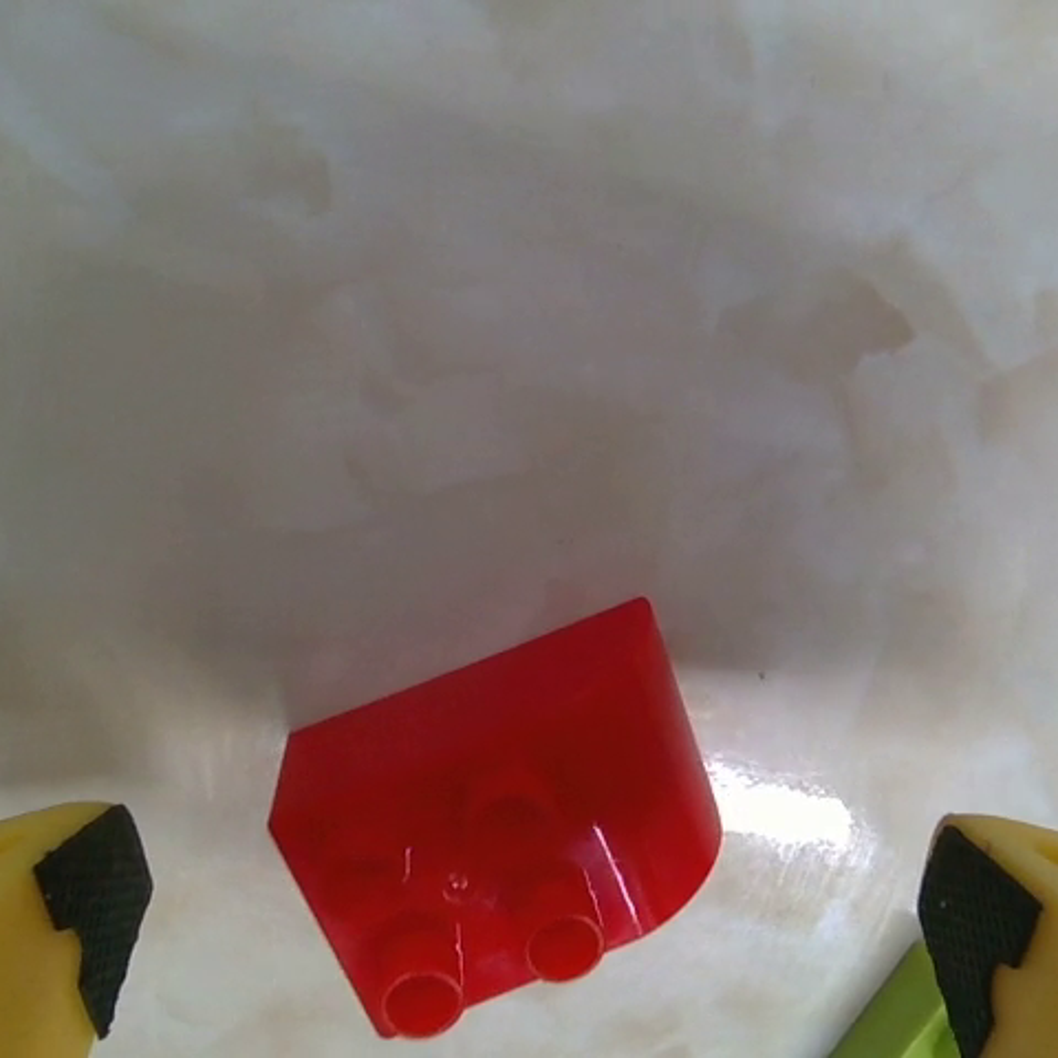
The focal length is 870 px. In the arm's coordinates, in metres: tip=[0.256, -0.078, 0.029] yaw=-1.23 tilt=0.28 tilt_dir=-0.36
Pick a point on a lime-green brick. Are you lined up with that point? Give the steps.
Lime-green brick: pixel (891, 1019)
Where the gripper would land: (530, 852)
Error right in the image ≈ 0.057 m
Error up in the image ≈ -0.043 m
Image right, in the arm's axes = (cos(yaw), sin(yaw)) = (cos(-1.23), sin(-1.23)) = (0.334, -0.942)
Image up, in the arm's axes = (-sin(yaw), cos(yaw)) = (0.942, 0.334)
Move = error right × image right + error up × image up = 0.057 × (0.334, -0.942) + (-0.043) × (0.942, 0.334) = (-0.021, -0.068) m
Target = tip + move = (0.256, -0.078) + (-0.021, -0.068) = (0.235, -0.146) m
Distance to move = √((-0.021)² + (-0.068)²) = 0.071 m
Lined up (within 0.02 m)? 0.071 ≥ 0.02, so no
